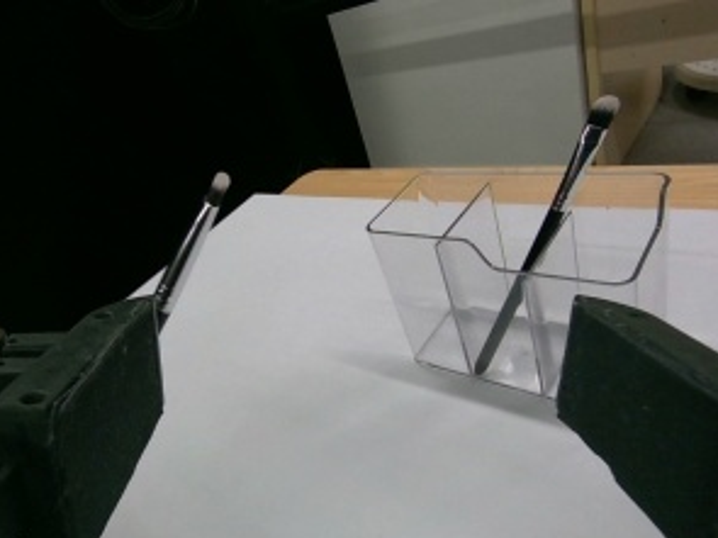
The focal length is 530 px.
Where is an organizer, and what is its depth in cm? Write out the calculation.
Position in the image: (451, 232)
Edges: (391, 285), (664, 280)
Span in pixels = √((664 - 391)² + (285 - 280)²) = 273 px
True span ≈ 12.7 cm
Distance from the camera = focal length × true span / span in pixels = 530 × 12.7 / 273 = 24.7 cm
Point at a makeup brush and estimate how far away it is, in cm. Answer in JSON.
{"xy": [604, 105], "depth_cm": 22.7}
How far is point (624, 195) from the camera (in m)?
0.24
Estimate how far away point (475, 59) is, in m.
1.40
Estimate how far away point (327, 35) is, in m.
1.41
